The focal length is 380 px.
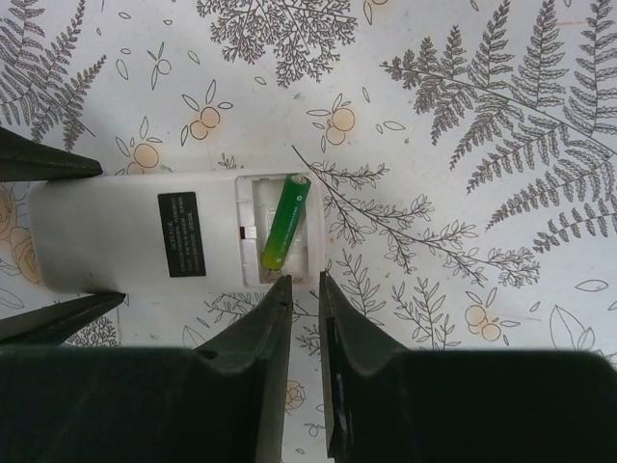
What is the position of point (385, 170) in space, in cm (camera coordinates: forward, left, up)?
(16.6, -3.3, 2.9)

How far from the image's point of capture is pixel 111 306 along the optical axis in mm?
167

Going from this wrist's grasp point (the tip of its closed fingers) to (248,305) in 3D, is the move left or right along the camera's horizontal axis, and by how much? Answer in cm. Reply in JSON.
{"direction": "left", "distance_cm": 2.8}

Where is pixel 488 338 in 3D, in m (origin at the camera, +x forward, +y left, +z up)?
(0.170, -0.081, -0.046)

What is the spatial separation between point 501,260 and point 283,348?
11.2 centimetres

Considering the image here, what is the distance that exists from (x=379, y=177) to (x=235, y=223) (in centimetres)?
6.5

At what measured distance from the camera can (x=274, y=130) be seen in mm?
170

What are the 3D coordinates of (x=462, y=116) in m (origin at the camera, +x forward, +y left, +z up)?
(0.158, -0.065, 0.050)

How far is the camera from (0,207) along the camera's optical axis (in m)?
0.194

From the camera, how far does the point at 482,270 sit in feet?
0.544

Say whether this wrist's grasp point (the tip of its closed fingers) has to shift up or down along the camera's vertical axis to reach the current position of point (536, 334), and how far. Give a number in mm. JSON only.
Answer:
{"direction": "down", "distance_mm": 25}

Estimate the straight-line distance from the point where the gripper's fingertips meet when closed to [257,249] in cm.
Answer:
2.9

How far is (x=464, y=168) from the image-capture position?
0.529 feet

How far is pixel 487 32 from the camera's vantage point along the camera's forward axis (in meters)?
0.153

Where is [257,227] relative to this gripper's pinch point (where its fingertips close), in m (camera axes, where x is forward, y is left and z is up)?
(0.014, 0.021, 0.023)

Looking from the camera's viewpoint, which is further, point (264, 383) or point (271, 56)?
point (271, 56)

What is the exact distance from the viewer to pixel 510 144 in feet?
0.516

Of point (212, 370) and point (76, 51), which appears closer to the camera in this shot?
point (212, 370)

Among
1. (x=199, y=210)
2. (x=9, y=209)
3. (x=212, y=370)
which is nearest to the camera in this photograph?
(x=212, y=370)

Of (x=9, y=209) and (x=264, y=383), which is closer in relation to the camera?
(x=264, y=383)

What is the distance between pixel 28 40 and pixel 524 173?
23.6cm

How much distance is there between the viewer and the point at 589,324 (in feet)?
0.534

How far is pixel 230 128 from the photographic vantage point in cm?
17.2

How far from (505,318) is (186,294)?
0.149m

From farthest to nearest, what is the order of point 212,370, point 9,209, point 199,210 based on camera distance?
point 9,209 > point 199,210 > point 212,370

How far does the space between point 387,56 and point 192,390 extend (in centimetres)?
15.9

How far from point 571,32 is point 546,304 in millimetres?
112
